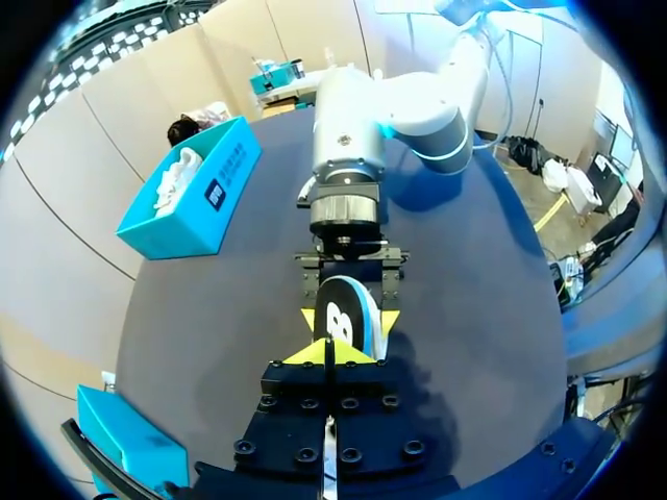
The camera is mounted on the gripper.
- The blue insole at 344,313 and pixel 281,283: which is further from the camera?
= pixel 281,283
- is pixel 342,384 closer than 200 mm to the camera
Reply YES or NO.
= YES
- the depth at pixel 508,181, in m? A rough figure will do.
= 0.36
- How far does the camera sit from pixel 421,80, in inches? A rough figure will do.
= 8
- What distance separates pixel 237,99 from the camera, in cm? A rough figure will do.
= 192
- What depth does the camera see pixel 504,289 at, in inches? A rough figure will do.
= 10
